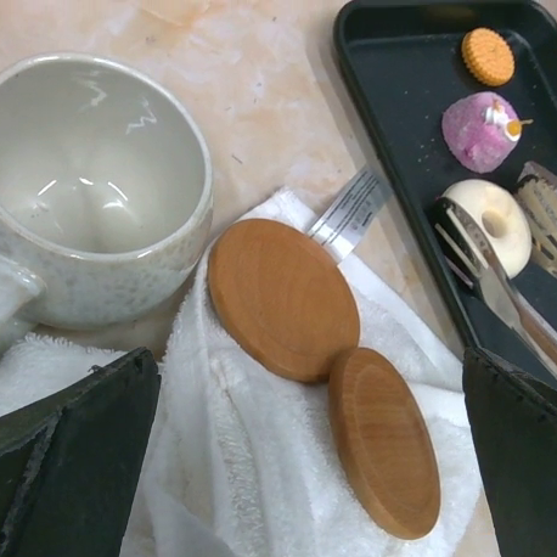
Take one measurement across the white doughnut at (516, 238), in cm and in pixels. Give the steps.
Actual size ≈ 6.4 cm
Edge pixels: (464, 181), (530, 258)
Size in the image = √((530 - 464)² + (258 - 181)²) = 101 px
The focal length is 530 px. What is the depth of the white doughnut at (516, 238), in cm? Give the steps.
Depth = focal length · actual size / size in the image = 530 · 6.4 / 101 = 33.6 cm
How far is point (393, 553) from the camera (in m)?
0.240
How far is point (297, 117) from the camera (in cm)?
32.6
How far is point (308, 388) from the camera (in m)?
0.240
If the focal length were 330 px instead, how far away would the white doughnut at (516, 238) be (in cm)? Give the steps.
Depth = focal length · actual size / size in the image = 330 · 6.4 / 101 = 20.9 cm
